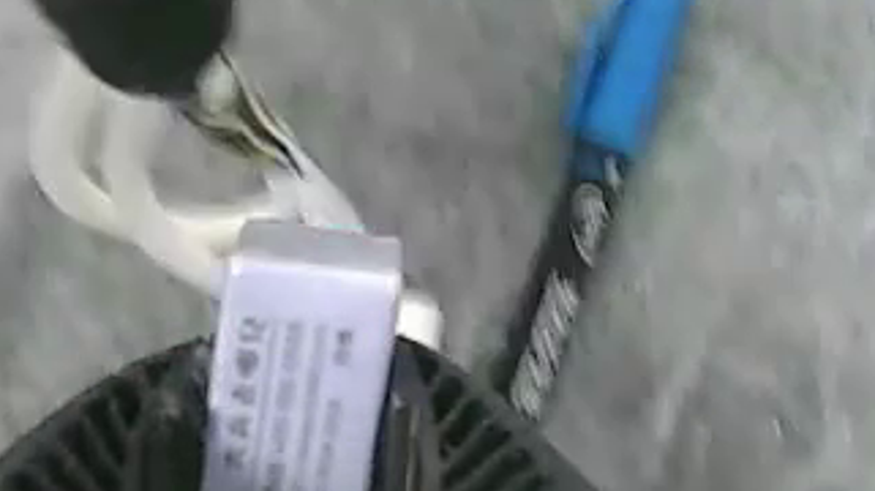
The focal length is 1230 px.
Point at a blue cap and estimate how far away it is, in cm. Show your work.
Position in the image: (628, 50)
Edges: (587, 29), (675, 58)
Size in pixels = sqrt((675 - 587)^2 + (58 - 29)^2) = 93 px
Real size: about 1.8 cm
Depth = focal length * real size / size in pixels = 1230 * 1.8 / 93 = 23.8 cm
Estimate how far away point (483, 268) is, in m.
0.236
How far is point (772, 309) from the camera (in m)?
0.234
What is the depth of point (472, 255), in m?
0.236
